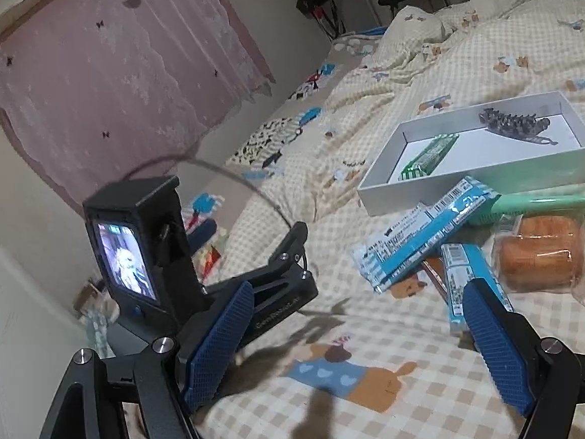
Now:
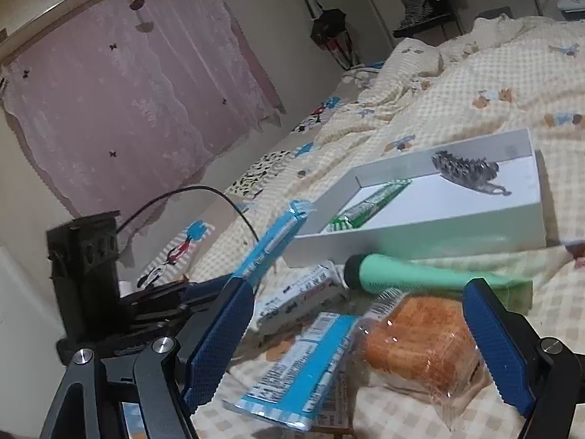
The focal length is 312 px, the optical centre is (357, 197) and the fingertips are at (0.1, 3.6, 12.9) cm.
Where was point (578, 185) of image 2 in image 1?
out of view
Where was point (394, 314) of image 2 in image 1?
[521, 231]
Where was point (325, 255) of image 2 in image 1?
[407, 200]
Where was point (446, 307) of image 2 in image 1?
[560, 219]
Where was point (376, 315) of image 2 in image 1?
[509, 233]
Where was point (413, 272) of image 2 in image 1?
[516, 200]
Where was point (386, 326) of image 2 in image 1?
[519, 241]
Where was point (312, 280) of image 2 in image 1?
[415, 219]
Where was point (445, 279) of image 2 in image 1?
[543, 202]
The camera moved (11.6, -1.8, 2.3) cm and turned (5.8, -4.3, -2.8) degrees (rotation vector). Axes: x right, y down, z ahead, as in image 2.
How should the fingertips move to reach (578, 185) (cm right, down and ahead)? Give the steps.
In image 1: out of view, so can't triangulate
Depth ≈ 23.5 cm
Right of the camera ≈ 20.4 cm
Down from the camera ≈ -1.1 cm
From the fingertips = (right, down, depth) − fingertips = (20.4, -1.1, 23.5) − (0.1, 3.6, 12.9) = (20.3, -4.7, 10.6) cm
Is that point where the fingertips would close? no
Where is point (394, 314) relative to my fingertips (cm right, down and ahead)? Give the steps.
In image 1: (521, 231)
Lens distortion: too large to triangulate
Depth ≈ 17.4 cm
Right of the camera ≈ 2.2 cm
Down from the camera ≈ 6.9 cm
From the fingertips = (right, down, depth) − fingertips = (2.2, 6.9, 17.4) − (0.1, 3.6, 12.9) = (2.1, 3.3, 4.5) cm
Is that point where the fingertips would close? no
